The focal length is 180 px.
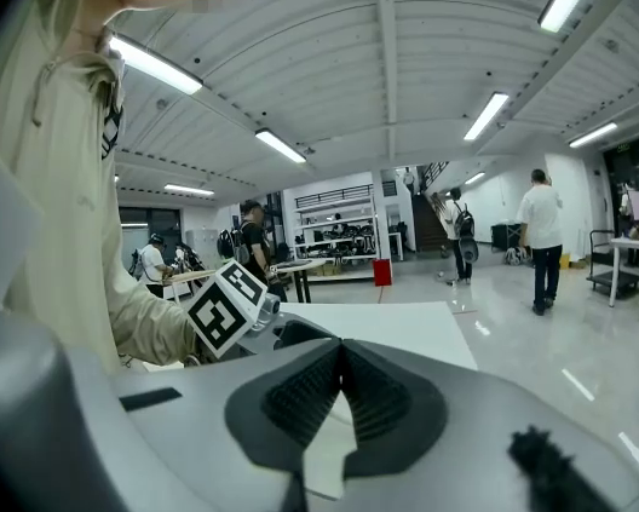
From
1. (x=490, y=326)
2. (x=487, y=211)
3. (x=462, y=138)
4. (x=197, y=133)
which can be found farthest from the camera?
(x=487, y=211)

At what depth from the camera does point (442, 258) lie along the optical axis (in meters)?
4.01

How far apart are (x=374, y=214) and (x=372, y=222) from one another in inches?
7.61

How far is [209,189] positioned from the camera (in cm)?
407.0

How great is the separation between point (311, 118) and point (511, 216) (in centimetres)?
535.5

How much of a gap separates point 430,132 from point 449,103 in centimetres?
90.1

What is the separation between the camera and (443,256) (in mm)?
4025

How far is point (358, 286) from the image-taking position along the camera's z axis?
3764 millimetres

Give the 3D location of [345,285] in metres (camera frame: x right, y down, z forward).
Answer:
(0.569, 0.648, 3.991)

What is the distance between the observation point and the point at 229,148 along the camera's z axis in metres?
2.83

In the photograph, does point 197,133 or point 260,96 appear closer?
point 260,96

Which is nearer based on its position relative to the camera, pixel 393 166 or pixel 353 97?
pixel 353 97

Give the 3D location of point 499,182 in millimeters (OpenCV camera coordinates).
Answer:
(4965, -2043, 3441)

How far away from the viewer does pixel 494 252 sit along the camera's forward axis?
368.4cm

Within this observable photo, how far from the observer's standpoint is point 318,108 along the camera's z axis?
6.983ft

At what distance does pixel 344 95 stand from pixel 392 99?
0.64 metres

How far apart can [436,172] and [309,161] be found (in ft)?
12.09

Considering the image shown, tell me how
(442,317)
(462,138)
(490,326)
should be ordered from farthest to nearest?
(462,138) > (490,326) > (442,317)

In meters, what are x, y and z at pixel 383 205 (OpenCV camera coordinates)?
(1.434, -1.160, 3.889)

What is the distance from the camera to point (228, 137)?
250.8 centimetres

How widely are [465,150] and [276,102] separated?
4.11 m

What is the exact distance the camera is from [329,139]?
284.9cm

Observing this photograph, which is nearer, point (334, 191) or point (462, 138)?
point (462, 138)
